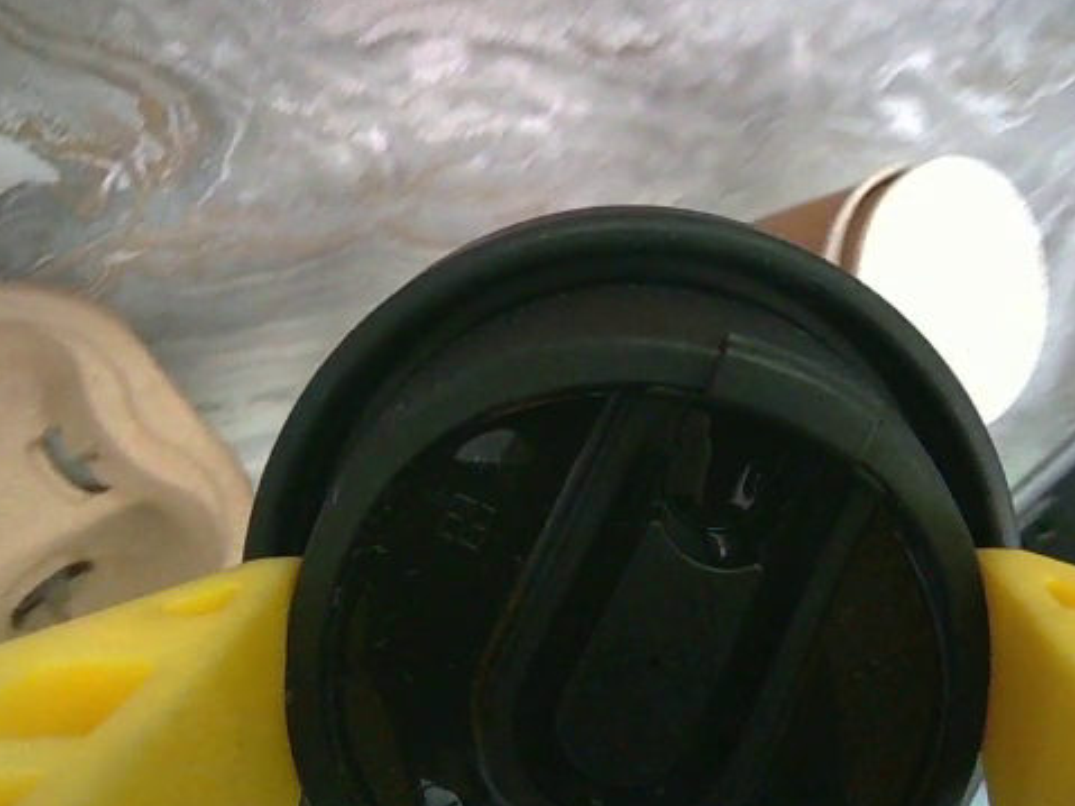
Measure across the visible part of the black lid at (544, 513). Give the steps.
Physical span ≈ 8.3 cm
Edge pixels: (254, 513), (1006, 513)
Span in the image = 1006 − 254 = 752 px
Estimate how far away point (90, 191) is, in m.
0.250
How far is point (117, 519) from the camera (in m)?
0.234
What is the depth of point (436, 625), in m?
0.085
